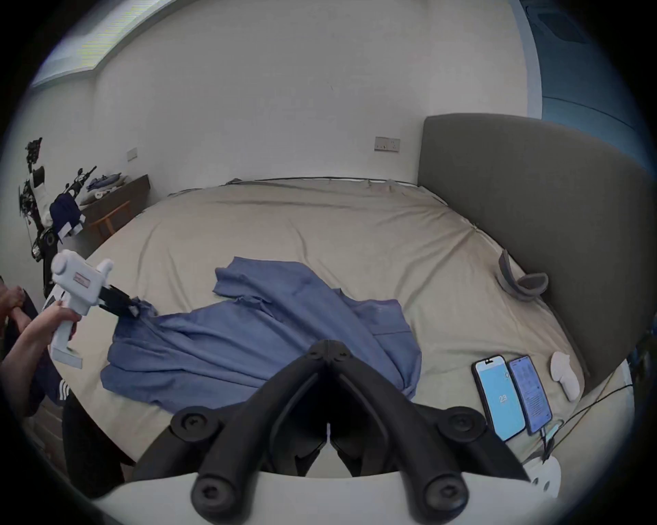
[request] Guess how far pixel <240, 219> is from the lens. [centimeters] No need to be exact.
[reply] approximately 70 cm
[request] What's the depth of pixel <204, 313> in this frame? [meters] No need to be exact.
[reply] approximately 0.33 m
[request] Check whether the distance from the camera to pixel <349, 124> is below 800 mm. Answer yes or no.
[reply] no
